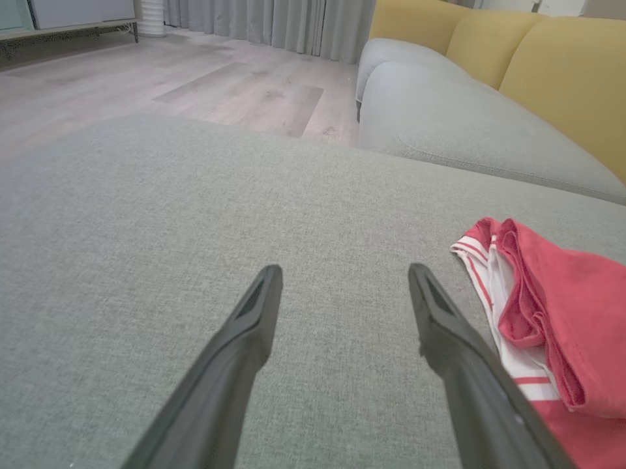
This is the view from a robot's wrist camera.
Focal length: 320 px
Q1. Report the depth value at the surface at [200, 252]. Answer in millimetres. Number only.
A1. 228

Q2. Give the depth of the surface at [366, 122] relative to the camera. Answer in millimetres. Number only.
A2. 1031

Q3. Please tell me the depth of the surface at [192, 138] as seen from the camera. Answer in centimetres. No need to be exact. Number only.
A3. 39

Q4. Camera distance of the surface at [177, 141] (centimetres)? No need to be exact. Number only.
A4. 38

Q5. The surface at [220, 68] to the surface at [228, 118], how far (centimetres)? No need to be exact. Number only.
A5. 98

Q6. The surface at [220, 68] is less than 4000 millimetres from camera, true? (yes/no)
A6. Yes.

